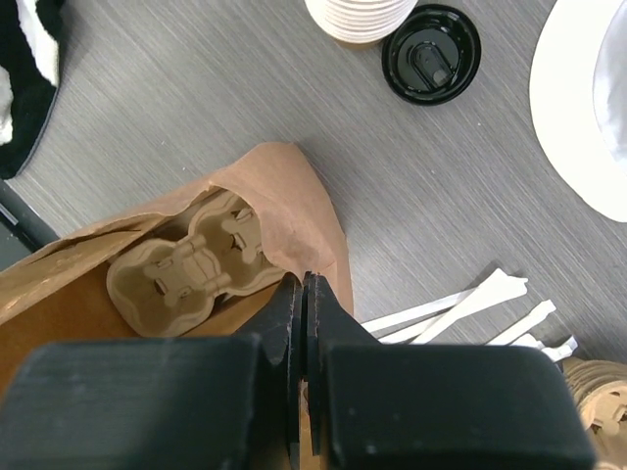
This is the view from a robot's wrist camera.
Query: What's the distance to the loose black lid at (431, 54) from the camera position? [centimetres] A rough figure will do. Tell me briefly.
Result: 37 cm.
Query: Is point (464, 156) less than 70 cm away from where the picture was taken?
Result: Yes
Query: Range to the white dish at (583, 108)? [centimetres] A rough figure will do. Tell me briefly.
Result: The camera is 35 cm from the white dish at (583, 108).
